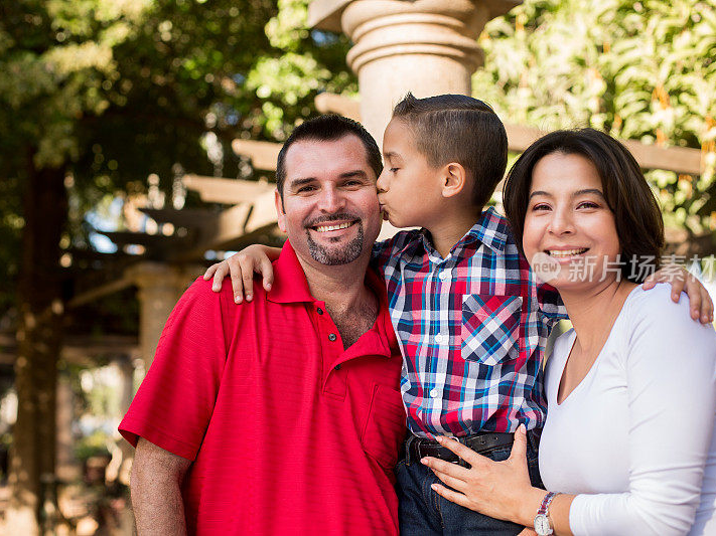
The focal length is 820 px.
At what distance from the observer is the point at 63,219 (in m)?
11.7

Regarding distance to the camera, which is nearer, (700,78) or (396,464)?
(396,464)

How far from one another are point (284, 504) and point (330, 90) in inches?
263

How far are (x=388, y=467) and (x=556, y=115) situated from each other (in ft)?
11.5

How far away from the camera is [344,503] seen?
7.50ft

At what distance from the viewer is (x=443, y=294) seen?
2522 mm

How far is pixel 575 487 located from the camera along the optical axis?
6.58ft

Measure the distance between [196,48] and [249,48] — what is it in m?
0.60

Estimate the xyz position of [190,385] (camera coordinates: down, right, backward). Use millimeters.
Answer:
(338, -479, -2336)

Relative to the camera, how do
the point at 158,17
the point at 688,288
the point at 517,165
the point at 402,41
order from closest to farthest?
the point at 688,288 < the point at 517,165 < the point at 402,41 < the point at 158,17

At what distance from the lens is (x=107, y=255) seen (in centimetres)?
1137

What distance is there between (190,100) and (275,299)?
8699mm

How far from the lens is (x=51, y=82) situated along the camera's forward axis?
302 inches

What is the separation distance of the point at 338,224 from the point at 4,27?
25.1ft

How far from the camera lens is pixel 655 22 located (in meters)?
4.90

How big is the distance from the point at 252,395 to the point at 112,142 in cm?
989

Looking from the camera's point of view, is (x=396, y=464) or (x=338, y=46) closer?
(x=396, y=464)

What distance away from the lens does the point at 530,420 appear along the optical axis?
2348 mm

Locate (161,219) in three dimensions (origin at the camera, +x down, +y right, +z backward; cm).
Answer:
(-47, -191, -793)

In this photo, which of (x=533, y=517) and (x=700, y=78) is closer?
(x=533, y=517)

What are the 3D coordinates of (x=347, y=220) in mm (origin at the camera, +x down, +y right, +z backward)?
(-147, -31, -2533)

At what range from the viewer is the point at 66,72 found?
774cm

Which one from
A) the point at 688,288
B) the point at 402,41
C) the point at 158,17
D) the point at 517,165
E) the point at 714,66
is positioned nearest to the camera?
the point at 688,288
